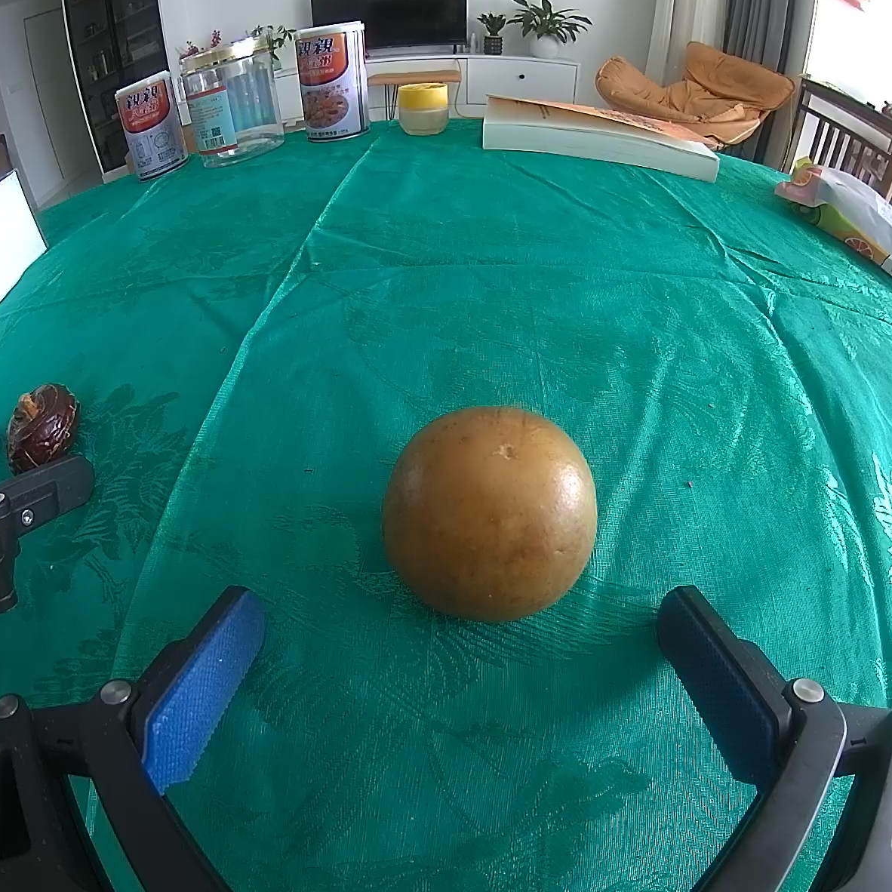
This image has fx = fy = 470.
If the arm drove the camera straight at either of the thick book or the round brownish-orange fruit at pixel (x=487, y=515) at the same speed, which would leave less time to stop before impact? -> the round brownish-orange fruit
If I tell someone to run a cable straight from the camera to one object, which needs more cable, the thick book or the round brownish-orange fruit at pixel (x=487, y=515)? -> the thick book
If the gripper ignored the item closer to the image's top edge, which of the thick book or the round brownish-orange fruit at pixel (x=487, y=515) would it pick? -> the round brownish-orange fruit
